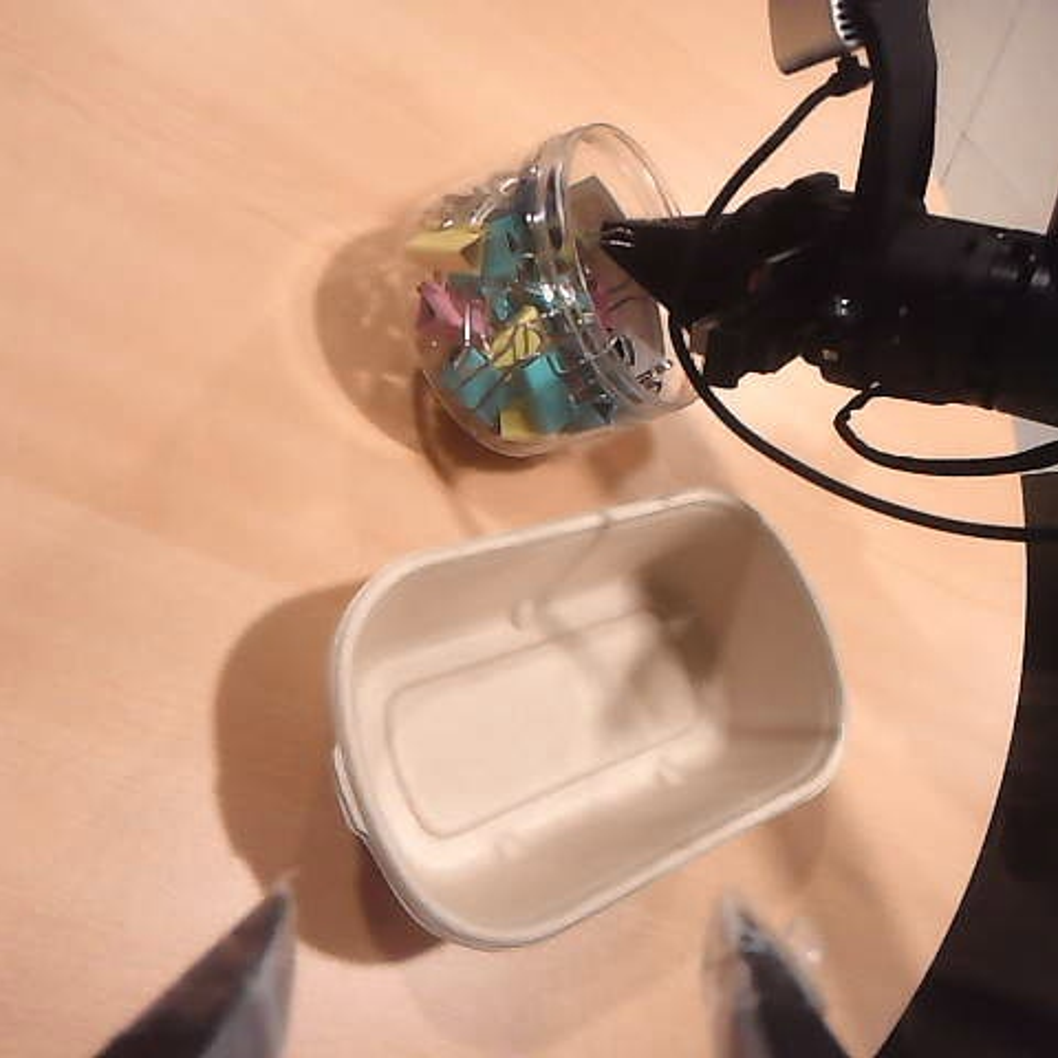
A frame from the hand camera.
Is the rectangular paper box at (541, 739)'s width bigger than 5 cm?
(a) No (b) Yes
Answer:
b
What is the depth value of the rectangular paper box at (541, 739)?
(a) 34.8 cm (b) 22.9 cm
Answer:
a
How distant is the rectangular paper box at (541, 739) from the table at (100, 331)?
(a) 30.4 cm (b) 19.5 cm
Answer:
b
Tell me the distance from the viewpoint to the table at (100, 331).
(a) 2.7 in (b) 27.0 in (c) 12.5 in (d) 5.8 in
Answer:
c
